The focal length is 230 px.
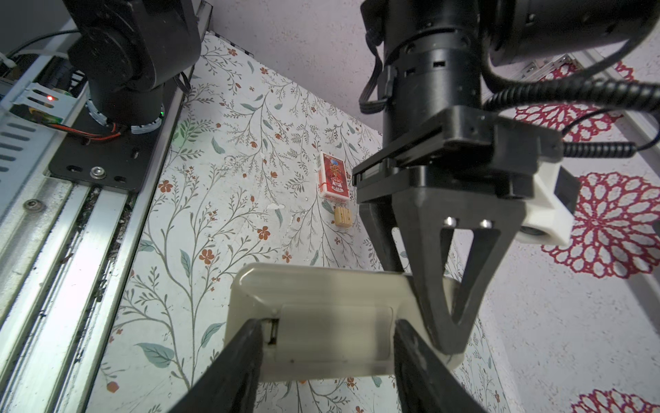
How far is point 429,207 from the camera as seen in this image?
11.2 cm

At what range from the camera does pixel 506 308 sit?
0.582 metres

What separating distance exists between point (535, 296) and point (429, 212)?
650 millimetres

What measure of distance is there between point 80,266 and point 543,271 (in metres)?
0.808

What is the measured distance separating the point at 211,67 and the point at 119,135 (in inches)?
7.95

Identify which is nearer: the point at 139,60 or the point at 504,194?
the point at 504,194

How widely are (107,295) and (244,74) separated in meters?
0.384

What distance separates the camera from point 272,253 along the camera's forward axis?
0.321 metres

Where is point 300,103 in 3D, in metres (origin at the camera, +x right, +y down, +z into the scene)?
(-0.058, -0.199, 0.505)

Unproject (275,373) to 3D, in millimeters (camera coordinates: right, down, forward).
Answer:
(-21, 65, 93)

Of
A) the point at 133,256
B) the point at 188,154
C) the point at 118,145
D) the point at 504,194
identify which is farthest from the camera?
the point at 188,154

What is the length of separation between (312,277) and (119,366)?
0.714 ft

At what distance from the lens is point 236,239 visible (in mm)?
300

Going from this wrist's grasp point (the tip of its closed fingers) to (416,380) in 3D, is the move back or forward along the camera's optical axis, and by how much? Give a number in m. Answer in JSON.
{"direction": "back", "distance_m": 0.023}

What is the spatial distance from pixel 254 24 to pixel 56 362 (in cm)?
57.3

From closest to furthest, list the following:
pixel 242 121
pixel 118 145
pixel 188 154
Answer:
pixel 118 145 → pixel 188 154 → pixel 242 121

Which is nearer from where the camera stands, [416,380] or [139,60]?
[416,380]

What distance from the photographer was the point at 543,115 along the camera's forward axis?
60.5cm

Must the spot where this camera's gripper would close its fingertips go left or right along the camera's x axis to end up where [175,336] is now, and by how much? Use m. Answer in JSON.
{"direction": "left", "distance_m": 0.147}

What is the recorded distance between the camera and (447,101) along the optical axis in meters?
0.124

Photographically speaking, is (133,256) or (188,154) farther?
(188,154)

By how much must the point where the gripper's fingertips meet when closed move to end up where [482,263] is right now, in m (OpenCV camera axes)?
(0.085, -0.018, 0.031)

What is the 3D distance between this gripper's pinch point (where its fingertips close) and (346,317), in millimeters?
13

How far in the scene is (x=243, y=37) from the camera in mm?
515

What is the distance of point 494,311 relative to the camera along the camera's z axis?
0.600m

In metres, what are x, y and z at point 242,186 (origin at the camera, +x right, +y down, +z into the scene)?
(-0.124, -0.020, 0.336)

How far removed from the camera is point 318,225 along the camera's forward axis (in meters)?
0.391
